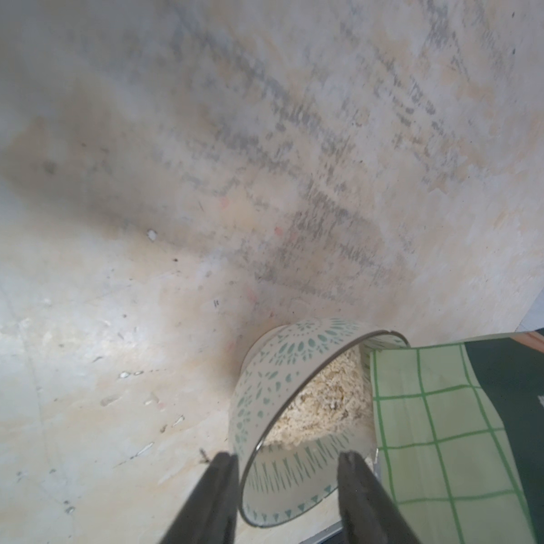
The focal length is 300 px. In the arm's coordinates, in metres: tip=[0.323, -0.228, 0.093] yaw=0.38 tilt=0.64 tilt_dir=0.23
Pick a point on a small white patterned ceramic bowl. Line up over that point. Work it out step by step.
Small white patterned ceramic bowl: at (285, 478)
Where the gripper would land: (183, 325)
Error right in the picture ≈ 0.031 m
Error up in the picture ≈ -0.098 m
Picture right, in the arm's axes = (cos(yaw), sin(yaw)) = (cos(0.38), sin(0.38)) = (0.929, 0.371)
Picture up, in the arm's axes = (-sin(yaw), cos(yaw)) = (-0.371, 0.929)
Move = error right · picture right + error up · picture up = 0.031 · (0.929, 0.371) + (-0.098) · (-0.371, 0.929) = (0.065, -0.080) m
Target = tip + move = (0.323, -0.228) + (0.065, -0.080) = (0.388, -0.308) m
Distance to move = √(0.065² + (-0.080)²) = 0.103 m
Lined up before moving (within 0.02 m)? 0.103 ≥ 0.02, so no
